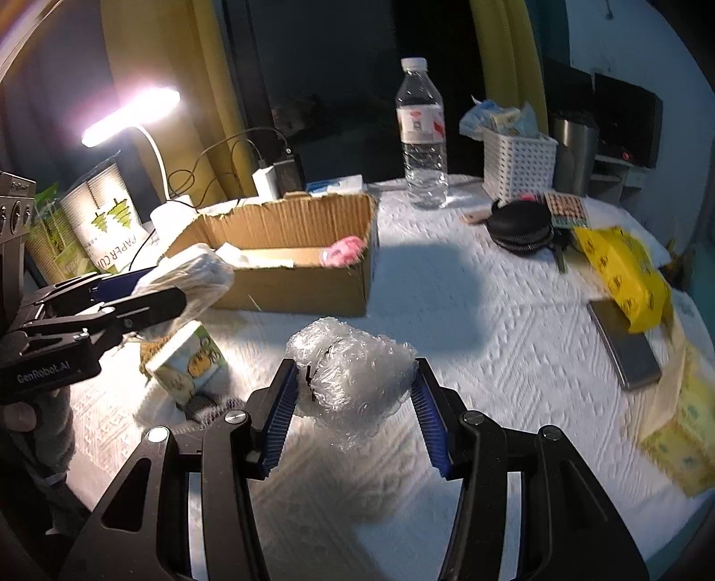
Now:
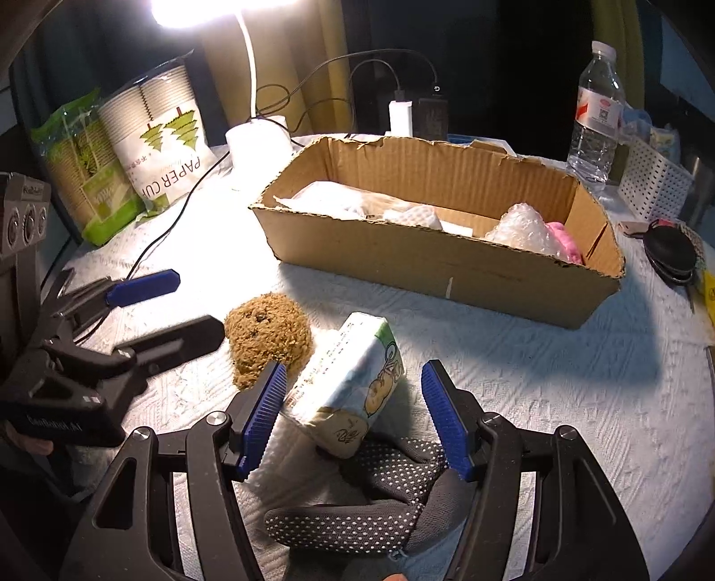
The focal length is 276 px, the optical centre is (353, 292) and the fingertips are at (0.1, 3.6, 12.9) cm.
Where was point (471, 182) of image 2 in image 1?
[294, 225]
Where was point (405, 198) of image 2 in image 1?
[258, 247]
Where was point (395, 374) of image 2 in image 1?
[212, 357]
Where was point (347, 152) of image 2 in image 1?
[216, 222]
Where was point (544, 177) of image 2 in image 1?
[343, 204]
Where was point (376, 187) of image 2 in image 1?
[238, 243]
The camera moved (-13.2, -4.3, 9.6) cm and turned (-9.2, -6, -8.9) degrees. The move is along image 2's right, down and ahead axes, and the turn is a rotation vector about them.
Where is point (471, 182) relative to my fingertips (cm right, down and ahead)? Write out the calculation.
Same point in image 1: (294, 225)
Lens distortion: too large to triangulate
Depth by eye ≈ 22.5 cm
Right of the camera ≈ 11.0 cm
Down from the camera ≈ -10.2 cm
Offset = (right, down, depth) − fingertips = (11.0, -10.2, 22.5) − (0.1, 3.6, 12.9) = (10.9, -13.8, 9.6) cm
Would the fingertips close on that exact spot? no
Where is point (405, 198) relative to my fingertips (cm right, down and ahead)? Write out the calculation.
Same point in image 1: (258, 247)
Lens distortion: too large to triangulate
Depth by eye ≈ 26.5 cm
Right of the camera ≈ 5.4 cm
Down from the camera ≈ -9.5 cm
Offset = (right, down, depth) − fingertips = (5.4, -9.5, 26.5) − (0.1, 3.6, 12.9) = (5.3, -13.1, 13.6) cm
Would the fingertips close on that exact spot? no
